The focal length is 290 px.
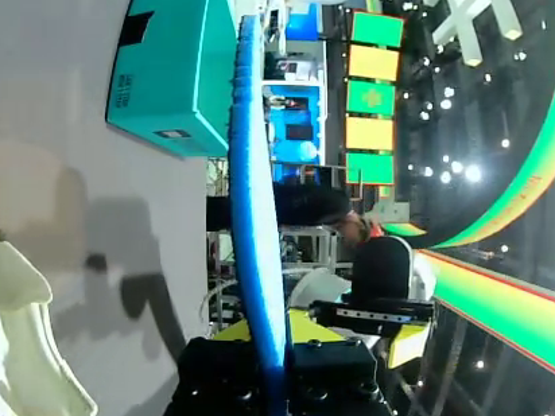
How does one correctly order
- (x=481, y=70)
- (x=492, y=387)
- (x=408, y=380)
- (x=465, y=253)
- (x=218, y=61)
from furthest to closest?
(x=408, y=380) → (x=465, y=253) → (x=481, y=70) → (x=492, y=387) → (x=218, y=61)

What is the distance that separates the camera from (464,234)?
177.33 inches

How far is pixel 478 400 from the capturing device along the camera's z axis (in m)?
3.529

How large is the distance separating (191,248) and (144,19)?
62.7 centimetres

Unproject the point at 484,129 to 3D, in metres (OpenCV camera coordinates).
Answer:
(3.926, -1.501, 4.244)

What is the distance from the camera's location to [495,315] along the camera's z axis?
353.7 cm

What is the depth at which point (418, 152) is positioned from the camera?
627.0 cm

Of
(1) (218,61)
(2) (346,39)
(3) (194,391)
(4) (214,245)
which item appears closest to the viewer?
(3) (194,391)

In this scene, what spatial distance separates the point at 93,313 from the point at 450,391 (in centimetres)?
684.8

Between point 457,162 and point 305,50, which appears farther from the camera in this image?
point 305,50

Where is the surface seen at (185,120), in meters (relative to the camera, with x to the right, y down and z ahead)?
(-0.131, -0.123, 0.376)

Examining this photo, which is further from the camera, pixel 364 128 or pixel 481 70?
pixel 364 128

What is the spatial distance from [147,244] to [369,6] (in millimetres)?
7924

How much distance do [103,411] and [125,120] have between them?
0.427 meters

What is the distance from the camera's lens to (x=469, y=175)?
4.668m

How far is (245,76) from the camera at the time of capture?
0.076 meters

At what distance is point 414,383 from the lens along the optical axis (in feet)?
17.616

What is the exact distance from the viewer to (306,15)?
5.995m

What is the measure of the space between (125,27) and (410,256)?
0.512 meters

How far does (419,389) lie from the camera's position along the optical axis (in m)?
5.247

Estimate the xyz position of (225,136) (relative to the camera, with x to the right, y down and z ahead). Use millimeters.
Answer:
(-132, -181, 701)

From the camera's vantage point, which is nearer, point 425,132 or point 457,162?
point 457,162

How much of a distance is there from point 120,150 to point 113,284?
0.694 ft
